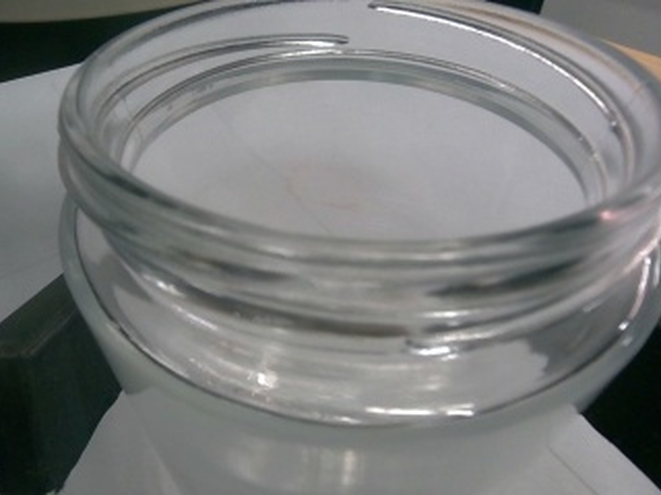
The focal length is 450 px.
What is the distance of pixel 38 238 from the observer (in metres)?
0.254

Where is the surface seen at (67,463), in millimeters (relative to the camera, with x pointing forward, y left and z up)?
(65, 40, -33)

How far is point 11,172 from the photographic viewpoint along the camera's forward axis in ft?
0.972

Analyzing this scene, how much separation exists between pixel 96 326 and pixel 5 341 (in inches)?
0.50

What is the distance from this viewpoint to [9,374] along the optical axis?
0.183 ft

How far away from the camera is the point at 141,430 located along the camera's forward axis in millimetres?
177

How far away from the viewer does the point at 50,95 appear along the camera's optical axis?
36.5 centimetres

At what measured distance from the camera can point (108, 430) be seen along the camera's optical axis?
0.177 metres

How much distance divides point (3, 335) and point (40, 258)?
0.221 m

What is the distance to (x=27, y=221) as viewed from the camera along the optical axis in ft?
0.866

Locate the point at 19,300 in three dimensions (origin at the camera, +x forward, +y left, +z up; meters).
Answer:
(0.222, 0.164, -0.028)

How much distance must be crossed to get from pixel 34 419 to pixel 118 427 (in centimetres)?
13.8

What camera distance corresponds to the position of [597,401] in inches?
3.29

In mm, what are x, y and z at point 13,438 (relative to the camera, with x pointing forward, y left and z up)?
(58, 44, -26)

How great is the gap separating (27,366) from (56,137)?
330mm

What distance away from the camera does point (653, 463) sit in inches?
2.97
